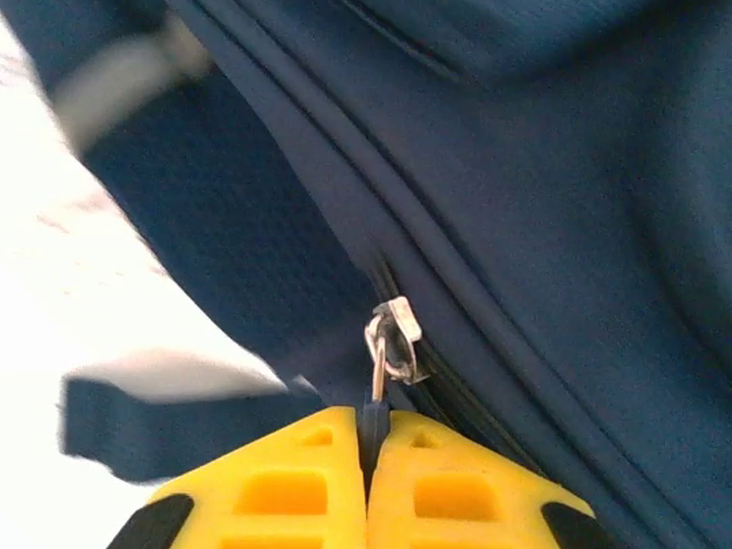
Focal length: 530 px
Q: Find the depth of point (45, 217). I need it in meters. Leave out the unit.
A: 0.161
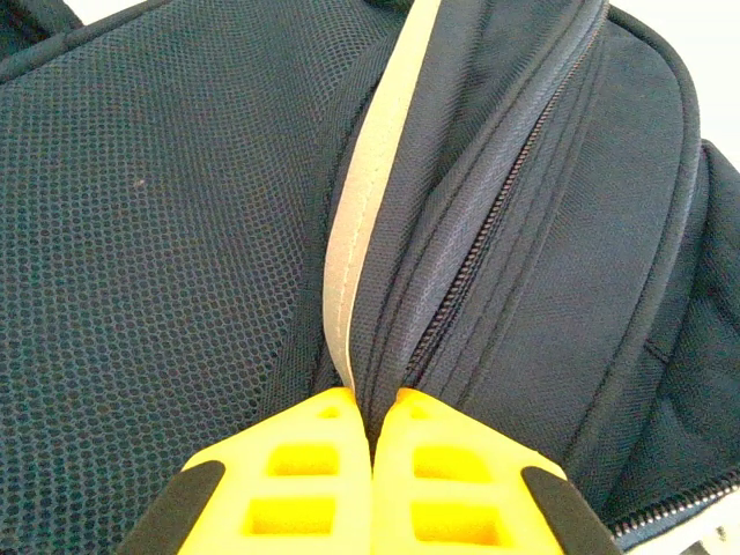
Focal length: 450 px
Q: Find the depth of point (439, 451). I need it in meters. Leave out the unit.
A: 0.071
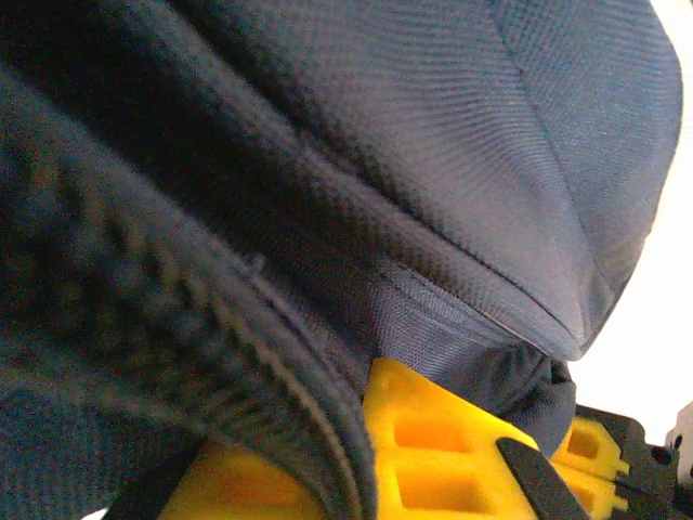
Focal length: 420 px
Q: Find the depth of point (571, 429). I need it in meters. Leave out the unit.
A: 0.159
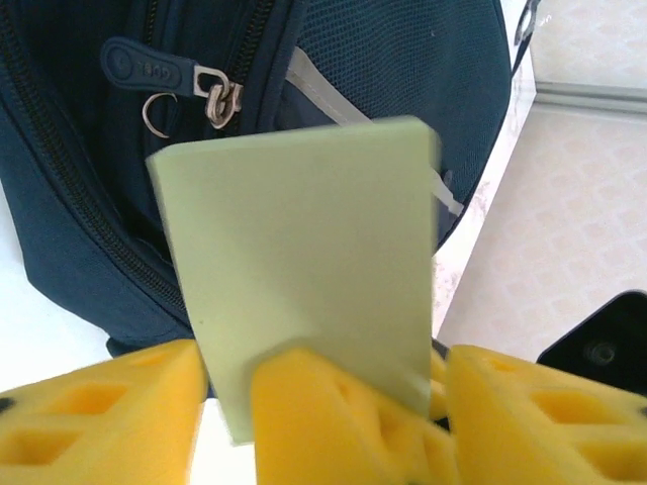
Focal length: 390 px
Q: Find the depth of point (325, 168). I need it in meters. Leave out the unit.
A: 0.069
